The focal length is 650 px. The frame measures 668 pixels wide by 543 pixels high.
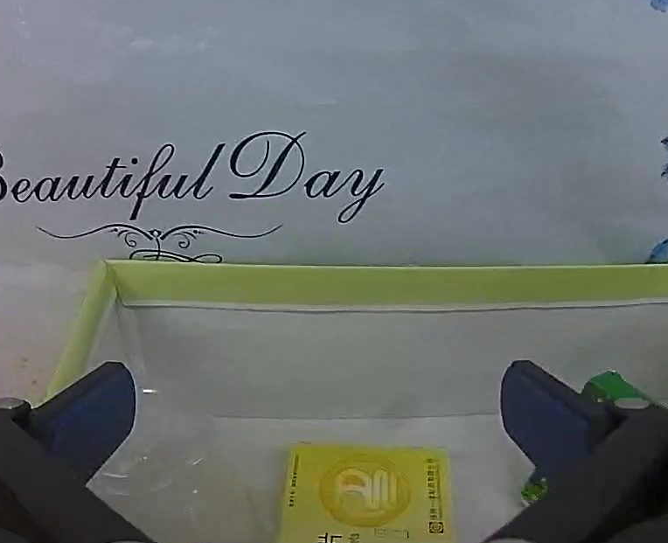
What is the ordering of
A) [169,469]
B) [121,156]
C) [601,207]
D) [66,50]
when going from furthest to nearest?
1. [169,469]
2. [601,207]
3. [121,156]
4. [66,50]

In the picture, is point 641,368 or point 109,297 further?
point 641,368

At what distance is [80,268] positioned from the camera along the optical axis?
9.84 inches

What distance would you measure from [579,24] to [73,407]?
198 mm

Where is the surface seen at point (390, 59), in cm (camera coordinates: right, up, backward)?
(1.9, 7.1, -21.0)

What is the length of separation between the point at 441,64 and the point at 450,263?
0.263ft

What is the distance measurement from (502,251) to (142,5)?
163 mm

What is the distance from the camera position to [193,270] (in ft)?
0.81

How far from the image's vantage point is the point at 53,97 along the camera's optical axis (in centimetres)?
20.9

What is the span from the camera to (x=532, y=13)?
0.665ft

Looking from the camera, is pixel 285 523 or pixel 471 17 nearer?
pixel 471 17

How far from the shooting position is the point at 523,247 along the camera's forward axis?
0.25m

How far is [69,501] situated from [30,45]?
0.18 metres

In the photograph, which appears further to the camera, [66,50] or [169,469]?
[169,469]

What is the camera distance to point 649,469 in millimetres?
80

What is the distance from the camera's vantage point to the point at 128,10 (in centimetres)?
19.5

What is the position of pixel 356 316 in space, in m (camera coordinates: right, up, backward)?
(0.009, -0.018, -0.256)

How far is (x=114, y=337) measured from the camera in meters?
0.24

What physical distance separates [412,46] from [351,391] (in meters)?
0.15

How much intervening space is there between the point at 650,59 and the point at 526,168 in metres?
0.06

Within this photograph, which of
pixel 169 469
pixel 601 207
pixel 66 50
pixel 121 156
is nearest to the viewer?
pixel 66 50

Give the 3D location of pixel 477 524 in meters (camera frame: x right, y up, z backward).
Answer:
(0.060, -0.107, -0.256)

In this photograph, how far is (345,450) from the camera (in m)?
0.26
